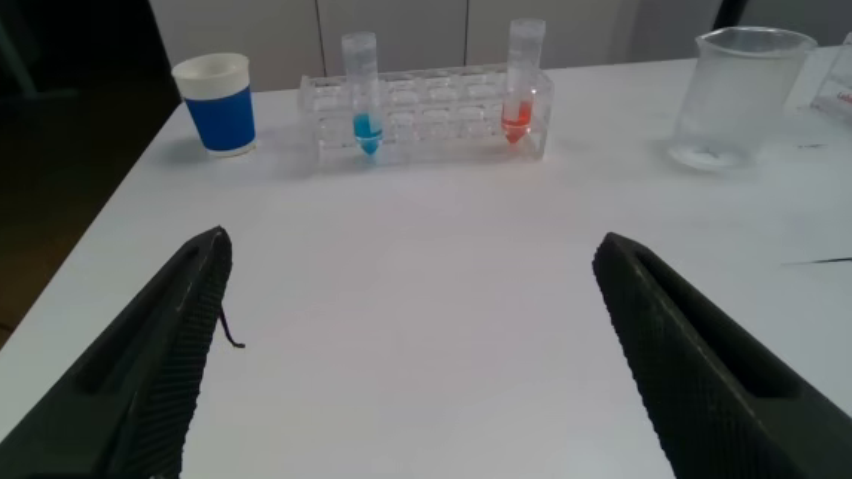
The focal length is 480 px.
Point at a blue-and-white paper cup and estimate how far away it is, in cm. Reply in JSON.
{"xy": [213, 78], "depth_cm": 46.7}
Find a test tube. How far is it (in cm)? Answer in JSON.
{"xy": [362, 40], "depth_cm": 44.2}
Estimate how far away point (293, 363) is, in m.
0.309
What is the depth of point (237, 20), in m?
1.211
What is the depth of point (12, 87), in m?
3.084
